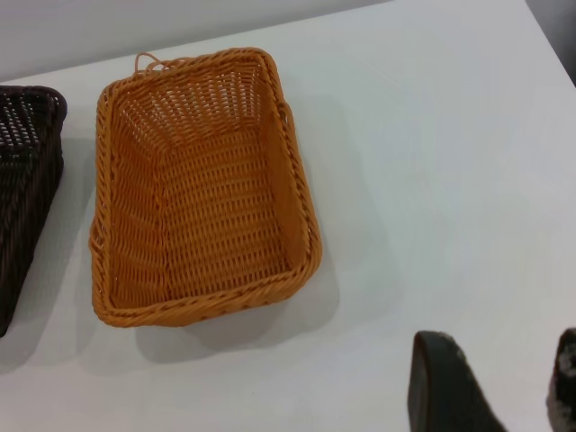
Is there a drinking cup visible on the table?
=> No, there is not.
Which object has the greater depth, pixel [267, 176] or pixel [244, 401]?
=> Pixel [267, 176].
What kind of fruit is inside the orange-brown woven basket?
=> There is no fruit in the orange-brown woven basket, as it is empty.
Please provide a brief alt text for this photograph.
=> Woven baskets on a white tabletop
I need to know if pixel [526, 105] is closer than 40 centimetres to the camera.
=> No.
